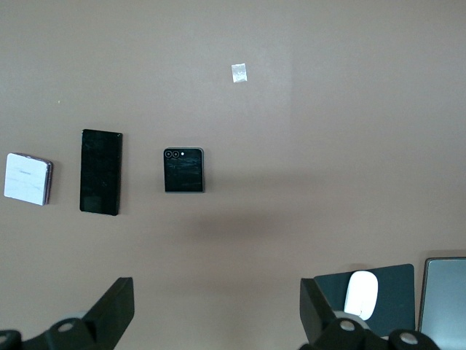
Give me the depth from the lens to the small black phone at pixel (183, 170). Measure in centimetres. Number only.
52.2
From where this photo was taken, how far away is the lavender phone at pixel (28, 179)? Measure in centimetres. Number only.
51.9
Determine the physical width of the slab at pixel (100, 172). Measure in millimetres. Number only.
75
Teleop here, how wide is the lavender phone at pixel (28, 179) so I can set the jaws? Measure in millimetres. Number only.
79
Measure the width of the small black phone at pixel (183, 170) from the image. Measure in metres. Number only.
0.072
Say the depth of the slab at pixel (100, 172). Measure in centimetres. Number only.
52.2
